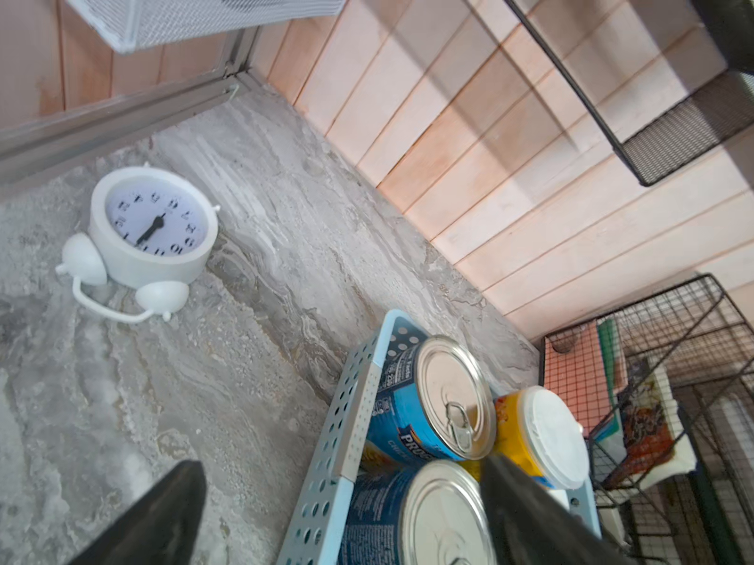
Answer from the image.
(1) Should the end effector go left or right so it's aligned with the white clock?
Solution: left
(2) What is the separation between the fingertips and the tin seen at [415, 514], in centimetres? Just the number.
Solution: 11.8
(3) pointing at the light blue basket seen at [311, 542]: required horizontal and vertical move
Measure in centimetres. Just the number. Positive means left and down.
Solution: (1.9, 12.7)
(4) Along the tool's up/down axis, how far is the white clock from the gripper's pointing line, in centimetres? Just the number. Use signs: + is down.
Solution: -1.0
(5) How far is it, along the gripper's heading, from the fingertips to the white clock, in centimetres? Just the number.
Solution: 16.6
